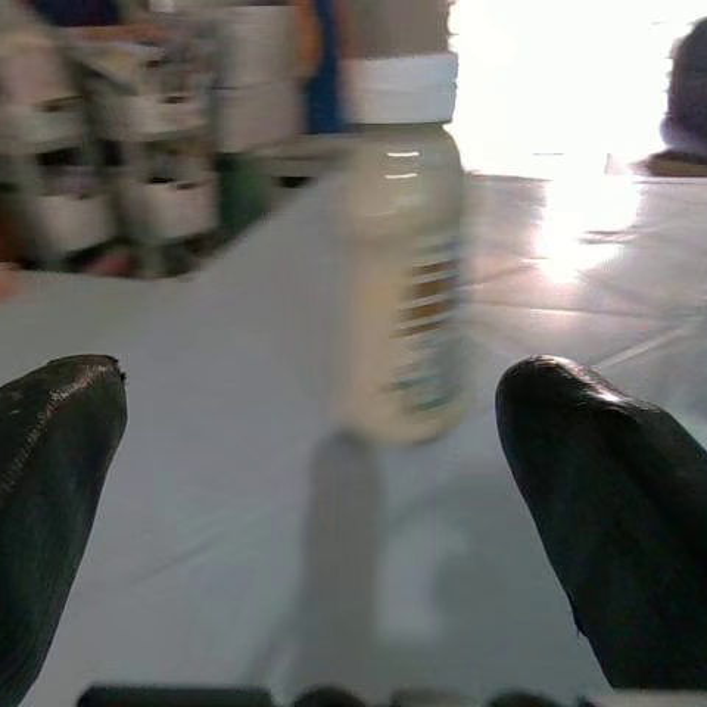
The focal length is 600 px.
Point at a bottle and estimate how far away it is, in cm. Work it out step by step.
Position in the image: (404, 396)
Opposite edges: (404, 56), (404, 442)
Apparent span = 442 - 56 = 386 px
Actual span ≈ 14.3 cm
Depth = focal length · actual span / apparent span = 600 · 14.3 / 386 = 22.2 cm
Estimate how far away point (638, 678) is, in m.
0.068
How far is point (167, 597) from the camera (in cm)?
20.7
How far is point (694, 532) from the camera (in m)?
0.060
